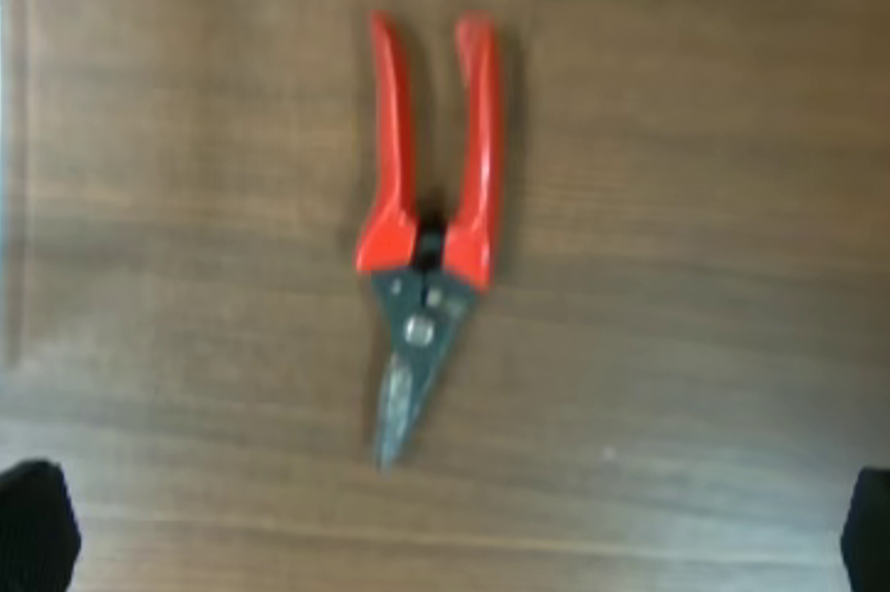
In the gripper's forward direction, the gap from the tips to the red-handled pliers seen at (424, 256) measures 19.0 centimeters.
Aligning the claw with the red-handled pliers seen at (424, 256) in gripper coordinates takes 1.5 centimeters left and 6.6 centimeters down.
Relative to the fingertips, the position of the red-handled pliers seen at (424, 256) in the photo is higher.
